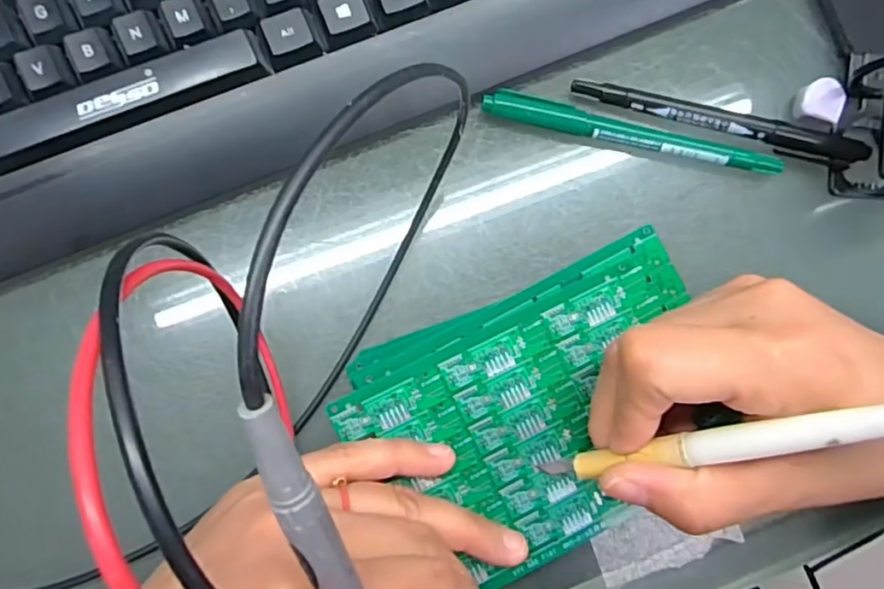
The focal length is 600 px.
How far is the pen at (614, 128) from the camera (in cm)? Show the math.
Edge pixels: (482, 98), (780, 172)
Actual span across the view: about 14.1 cm
Span in pixels = sqrt((780 - 482)^2 + (172 - 98)^2) = 307 px
Depth = focal length * actual span / span in pixels = 600 * 14.1 / 307 = 27.6 cm
